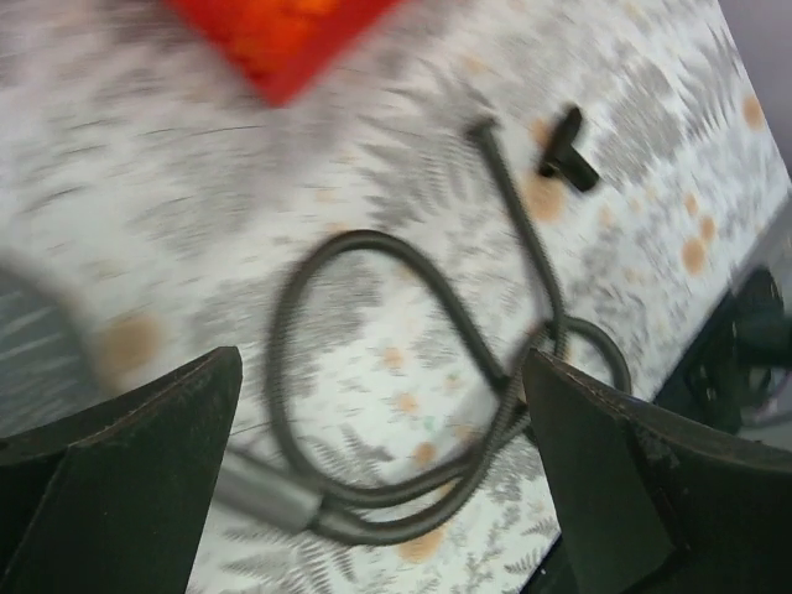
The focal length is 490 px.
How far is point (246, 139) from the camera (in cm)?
30.5
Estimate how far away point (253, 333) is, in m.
0.30
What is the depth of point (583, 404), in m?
0.10
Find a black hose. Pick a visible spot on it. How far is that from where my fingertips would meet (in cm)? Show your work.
Where the fingertips would meet: at (381, 360), depth: about 14.9 cm
Black hose: at (337, 522), depth: about 31.3 cm
Ahead = object depth - fingertip depth = 31.3 - 14.9 = 16.4 cm
Right of the fingertips: about -3.0 cm
Down from the fingertips: about 12.5 cm
Straight-line distance = sqrt(ahead^2 + right^2 + down^2) = sqrt(16.4^2 + (-3.0)^2 + 12.5^2) = 20.8 cm
